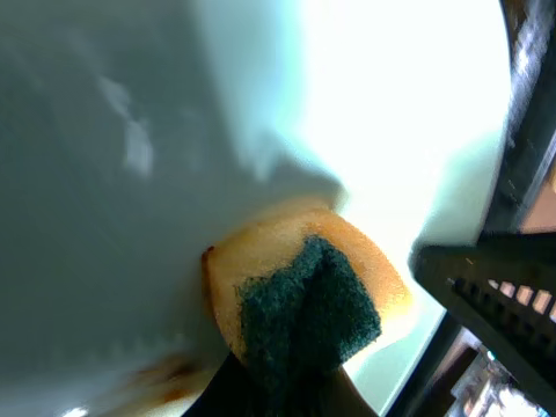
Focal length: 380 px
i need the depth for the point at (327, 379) ~65 mm
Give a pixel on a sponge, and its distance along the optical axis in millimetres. (304, 289), 73 mm
